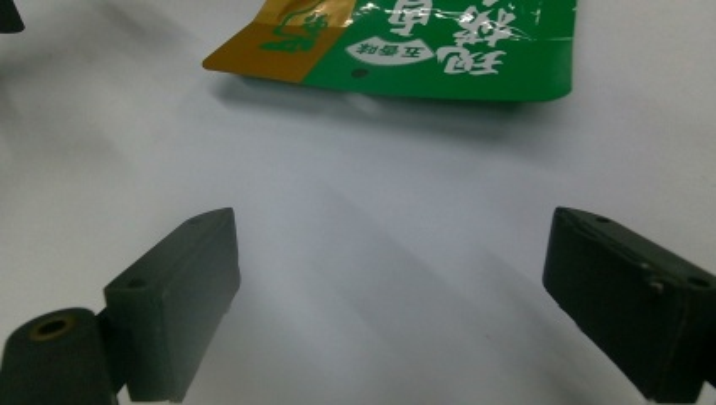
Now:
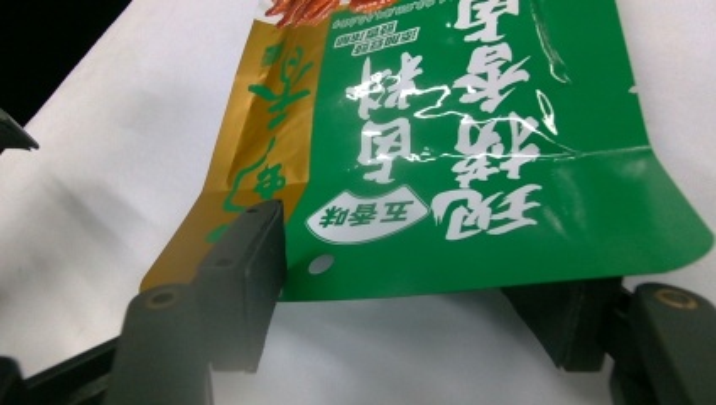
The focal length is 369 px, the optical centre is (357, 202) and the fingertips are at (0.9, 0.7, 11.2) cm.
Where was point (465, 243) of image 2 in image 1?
[455, 76]
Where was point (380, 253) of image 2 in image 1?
[400, 73]
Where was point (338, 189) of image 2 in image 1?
[370, 34]
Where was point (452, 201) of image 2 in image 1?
[450, 52]
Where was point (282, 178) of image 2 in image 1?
[326, 22]
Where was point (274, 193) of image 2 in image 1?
[318, 30]
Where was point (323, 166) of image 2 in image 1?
[360, 20]
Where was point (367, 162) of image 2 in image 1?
[394, 22]
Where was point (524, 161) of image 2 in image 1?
[500, 37]
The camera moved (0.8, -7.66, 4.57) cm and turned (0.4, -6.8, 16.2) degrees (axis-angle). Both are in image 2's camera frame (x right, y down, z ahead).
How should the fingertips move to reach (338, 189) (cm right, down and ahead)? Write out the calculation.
Match in image 1: (370, 34)
Lens distortion: small
With the camera's turn undone = (370, 34) rotated by (-0.4, 6.8, -16.2) degrees = (366, 33)
Parallax in y = 33 - 189 = -156 px
Pixels from centre = 33 - 202 = -169 px
Depth = (focal length * move down - pixels from centre * move ahead) / parallax = (369 * (-7.66) - (-169) * 4.57) / (-156) = (-2826.54 - (-772.33)) / (-156) = -2054.21 / (-156) = 13.2 cm
Right of the camera = (x - centre x) * depth / focal length = (338 - 357) * 13.2 / 369 = -0.7 cm
Down from the camera = (y - centre y) * depth / focal length = (189 - 202) * 13.2 / 369 = -0.5 cm
From the fingertips = (right, down, depth) - fingertips = (-0.7, -0.5, 13.2) - (0.9, 0.7, 11.2) = (-1.6, -1.2, 2.0) cm
Would closing now pinch that exact spot? no
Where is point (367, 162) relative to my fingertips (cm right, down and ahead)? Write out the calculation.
Match in image 1: (394, 22)
Lens distortion: small
With the camera's turn undone = (394, 22) rotated by (-0.4, 6.8, -16.2) degrees = (386, 14)
Parallax in y = 14 - 162 = -148 px
Pixels from centre = 14 - 202 = -188 px
Depth = (focal length * move down - pixels from centre * move ahead) / parallax = (369 * (-7.66) - (-188) * 4.57) / (-148) = (-2826.54 - (-859.16)) / (-148) = -1967.38 / (-148) = 13.3 cm
Right of the camera = (x - centre x) * depth / focal length = (367 - 357) * 13.3 / 369 = 0.4 cm
Down from the camera = (y - centre y) * depth / focal length = (162 - 202) * 13.3 / 369 = -1.4 cm
From the fingertips = (right, down, depth) - fingertips = (0.4, -1.4, 13.3) - (0.9, 0.7, 11.2) = (-0.5, -2.1, 2.1) cm
Would closing now pinch that exact spot? no
